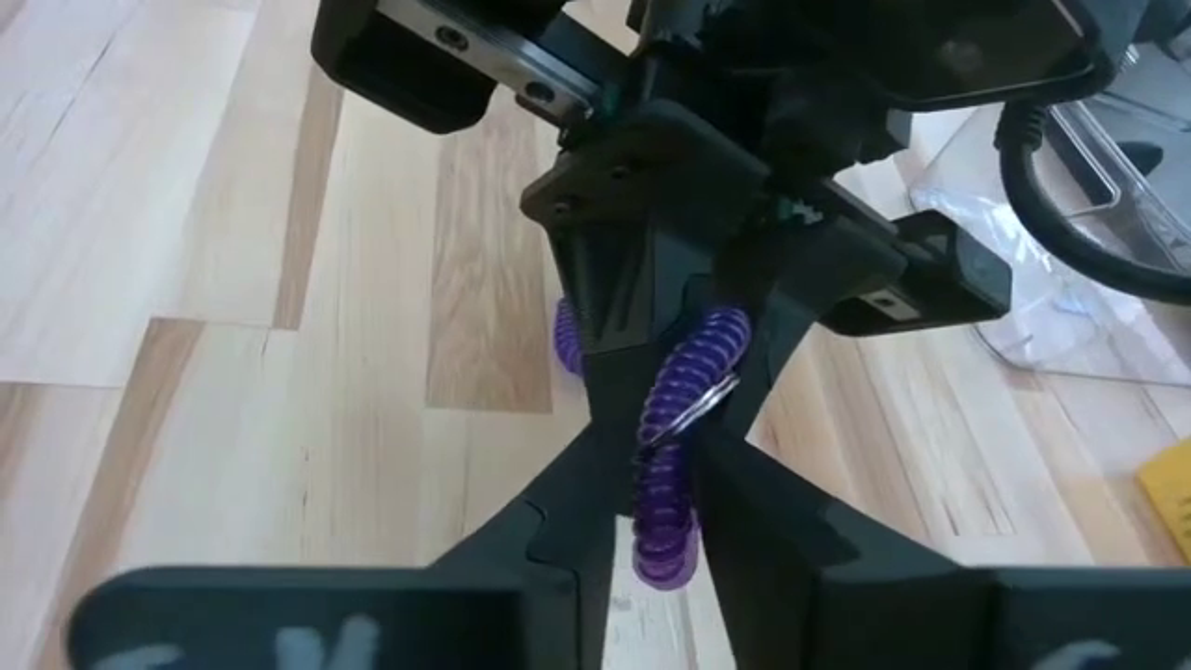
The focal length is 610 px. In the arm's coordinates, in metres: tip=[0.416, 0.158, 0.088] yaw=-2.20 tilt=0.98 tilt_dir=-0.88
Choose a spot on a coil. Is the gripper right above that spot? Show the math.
Coil: pixel (672, 443)
Going straight down, the gripper lands at: (518, 566)
Offset right in the image ≈ 0.003 m
Offset up in the image ≈ 0.000 m
Image right, in the arm's axes = (cos(yaw), sin(yaw)) = (cos(-2.20), sin(-2.20)) = (-0.589, -0.808)
Image up, in the arm's axes = (-sin(yaw), cos(yaw)) = (0.808, -0.589)
Move = offset right × image right + offset up × image up = 0.003 × (-0.589, -0.808) + 0.000 × (0.808, -0.589) = (-0.002, -0.002) m
Target = tip + move = (0.416, 0.158) + (-0.002, -0.002) = (0.414, 0.156) m
Length of the move = √((-0.002)² + (-0.002)²) = 0.003 m
Lined up (within 0.02 m)? 0.003 < 0.02, so yes
